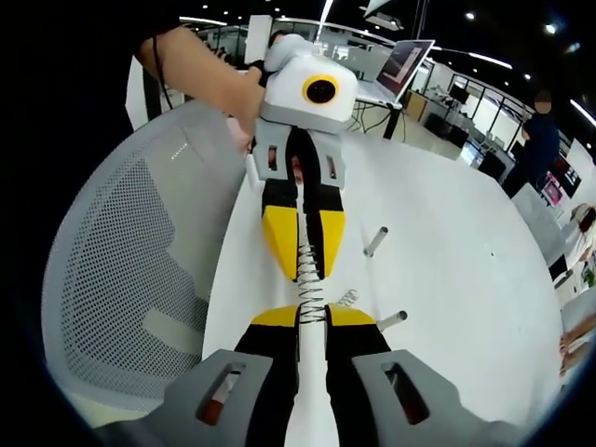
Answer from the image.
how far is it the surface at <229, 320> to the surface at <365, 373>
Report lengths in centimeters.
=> 19.2 centimeters
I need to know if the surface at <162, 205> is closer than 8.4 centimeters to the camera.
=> no
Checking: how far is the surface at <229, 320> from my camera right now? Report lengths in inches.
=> 7.5 inches
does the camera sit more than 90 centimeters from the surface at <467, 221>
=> no
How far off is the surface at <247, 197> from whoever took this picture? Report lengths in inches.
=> 12.9 inches
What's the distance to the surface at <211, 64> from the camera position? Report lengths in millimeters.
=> 169 millimeters
